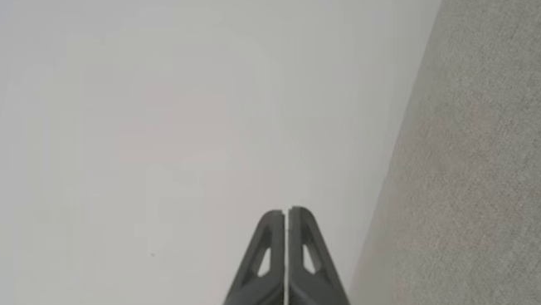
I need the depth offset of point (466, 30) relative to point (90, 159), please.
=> -28.9 centimeters
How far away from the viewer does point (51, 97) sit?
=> 53.6 centimeters
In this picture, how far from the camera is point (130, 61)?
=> 52.0 centimeters
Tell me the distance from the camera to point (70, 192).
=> 59.2 centimeters
